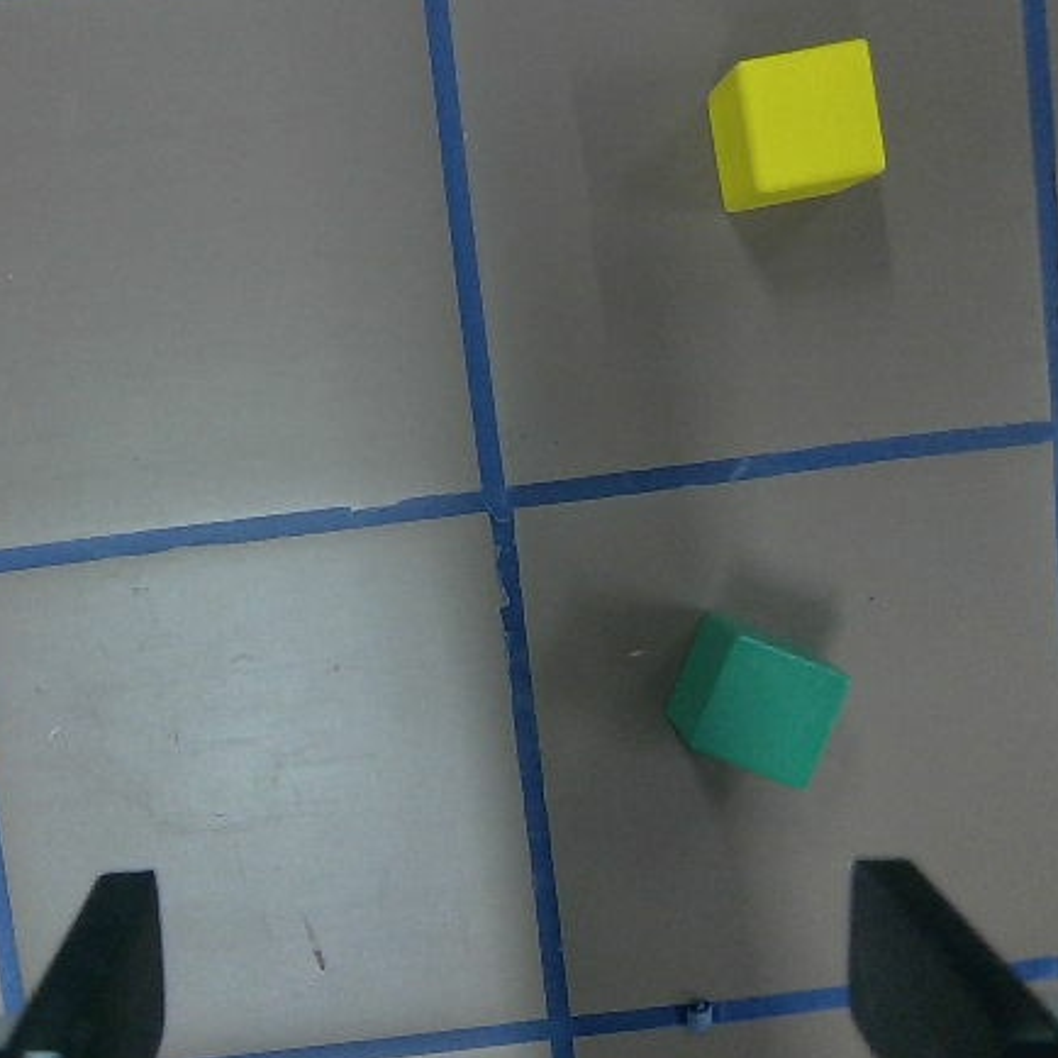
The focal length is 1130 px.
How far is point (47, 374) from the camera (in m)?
0.481
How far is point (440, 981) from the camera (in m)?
0.502
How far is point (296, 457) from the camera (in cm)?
48.3
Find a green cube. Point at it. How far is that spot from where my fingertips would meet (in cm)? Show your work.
Where the fingertips would meet: at (496, 889), depth: about 16.0 cm
Green cube: at (756, 705), depth: about 44.8 cm
Forward = object depth - fingertip depth = 44.8 - 16.0 = 28.8 cm
Right of the fingertips: about 12.5 cm
Down from the fingertips: about 3.2 cm
Distance = sqrt(forward^2 + right^2 + down^2) = sqrt(28.8^2 + 12.5^2 + 3.2^2) = 31.6 cm
